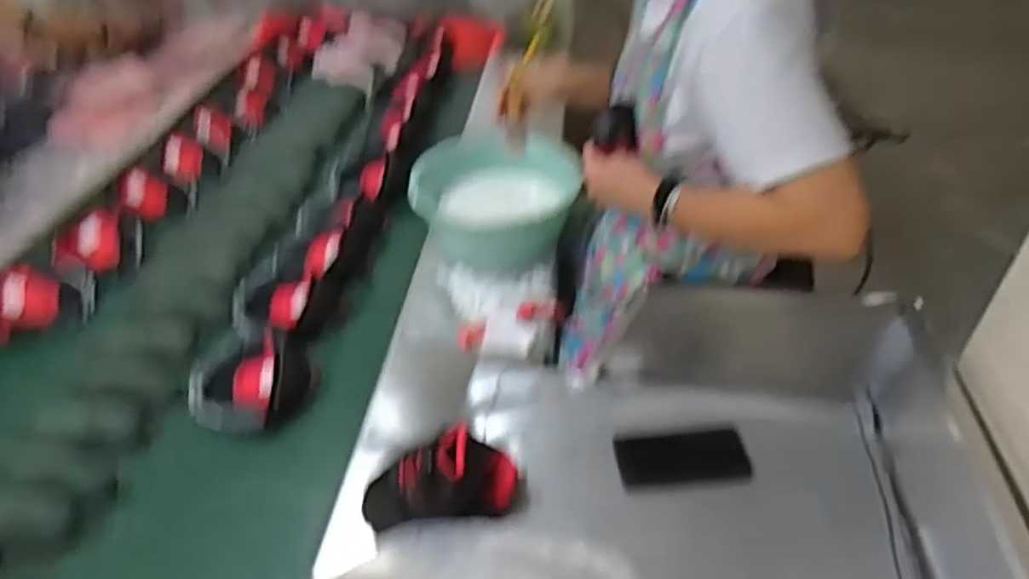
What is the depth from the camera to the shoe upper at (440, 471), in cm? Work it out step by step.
Edges: (364, 493), (518, 472)
True span across the line of sight ~ 18.2 cm
Span in the image = sqrt((518 - 364)**2 + (493 - 472)**2) = 155 px
Focal length ~ 670 px
Distance from the camera = focal length * true span / span in the image = 670 * 18.2 / 155 = 78.7 cm
